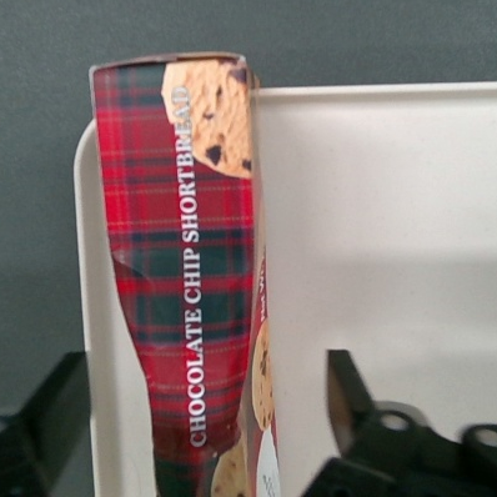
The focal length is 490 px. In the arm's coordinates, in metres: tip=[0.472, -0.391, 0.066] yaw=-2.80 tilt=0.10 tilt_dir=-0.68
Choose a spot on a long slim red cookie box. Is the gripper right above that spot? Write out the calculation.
Long slim red cookie box: pixel (187, 297)
Where the gripper would land: (203, 358)
Error right in the picture ≈ 0.002 m
Error up in the picture ≈ 0.031 m
Picture right, in the arm's axes = (cos(yaw), sin(yaw)) = (cos(-2.80), sin(-2.80)) = (-0.942, -0.335)
Picture up, in the arm's axes = (-sin(yaw), cos(yaw)) = (0.335, -0.942)
Move = error right · picture right + error up · picture up = 0.002 · (-0.942, -0.335) + 0.031 · (0.335, -0.942) = (0.009, -0.030) m
New position = tip + move = (0.472, -0.391) + (0.009, -0.030) = (0.481, -0.421) m
Length of the move = √(0.009² + (-0.030)²) = 0.031 m
Lined up (within 0.02 m)? 0.031 ≥ 0.02, so no
